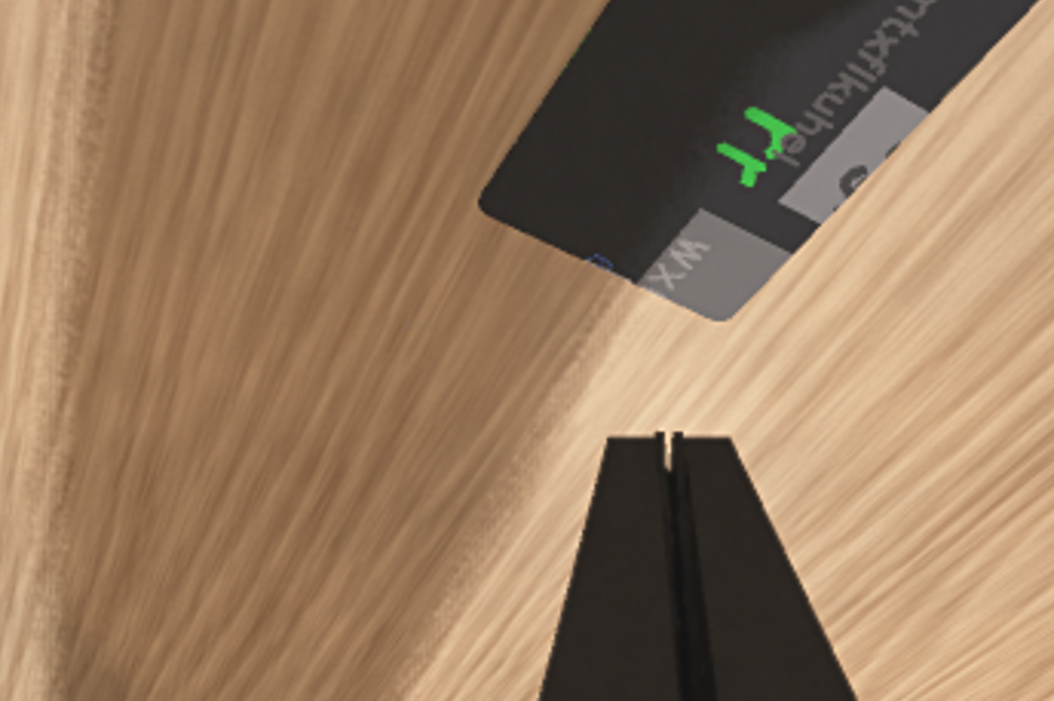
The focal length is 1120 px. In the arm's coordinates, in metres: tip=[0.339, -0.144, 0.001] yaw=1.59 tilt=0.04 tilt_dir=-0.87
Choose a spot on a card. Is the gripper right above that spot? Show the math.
Card: pixel (764, 56)
Where the gripper would land: (657, 96)
Offset right in the image ≈ 0.016 m
Offset up in the image ≈ 0.008 m
Image right, in the arm's axes = (cos(yaw), sin(yaw)) = (cos(1.59), sin(1.59)) = (-0.019, 1.000)
Image up, in the arm's axes = (-sin(yaw), cos(yaw)) = (-1.000, -0.019)
Move = offset right * image right + offset up * image up = 0.016 * (-0.019, 1.000) + 0.008 * (-1.000, -0.019) = (-0.008, 0.016) m
Target = tip + move = (0.339, -0.144) + (-0.008, 0.016) = (0.331, -0.128) m
Length of the move = sqrt((-0.008)^2 + 0.016^2) = 0.018 m
Lined up (within 0.02 m)? 0.018 < 0.02, so yes
